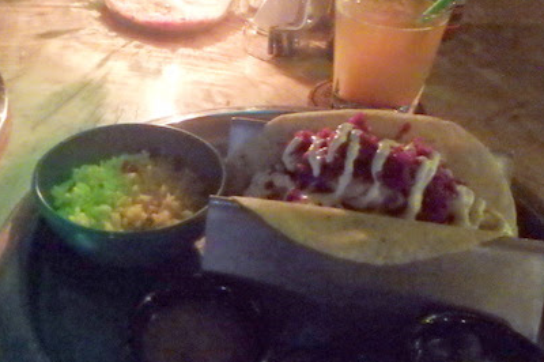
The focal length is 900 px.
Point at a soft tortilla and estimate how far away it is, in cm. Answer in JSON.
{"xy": [363, 225], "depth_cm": 42.5}
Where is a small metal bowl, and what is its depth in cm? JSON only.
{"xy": [113, 147], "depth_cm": 51.7}
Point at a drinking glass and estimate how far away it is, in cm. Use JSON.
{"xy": [384, 42], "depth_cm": 59.6}
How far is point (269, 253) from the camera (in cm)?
43.2
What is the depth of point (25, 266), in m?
0.450
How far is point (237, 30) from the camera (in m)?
0.758
